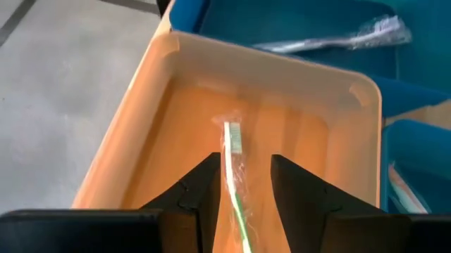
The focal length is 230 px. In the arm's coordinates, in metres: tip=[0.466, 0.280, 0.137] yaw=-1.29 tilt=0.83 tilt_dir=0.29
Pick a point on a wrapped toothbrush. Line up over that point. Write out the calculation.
Wrapped toothbrush: at (234, 175)
Spot straight below the gripper: (241, 201)
Gap right in the image ≈ -0.006 m
Gap up in the image ≈ 0.023 m
Image right, in the arm's axes = (cos(yaw), sin(yaw)) = (cos(-1.29), sin(-1.29)) = (0.277, -0.961)
Image up, in the arm's axes = (-sin(yaw), cos(yaw)) = (0.961, 0.277)
Move = gap right × image right + gap up × image up = -0.006 × (0.277, -0.961) + 0.023 × (0.961, 0.277) = (0.020, 0.012) m
New position = tip + move = (0.466, 0.280) + (0.020, 0.012) = (0.486, 0.292) m
Length of the move = √(0.020² + 0.012²) = 0.023 m
Already lined up (within 0.02 m)? 0.023 ≥ 0.02, so no
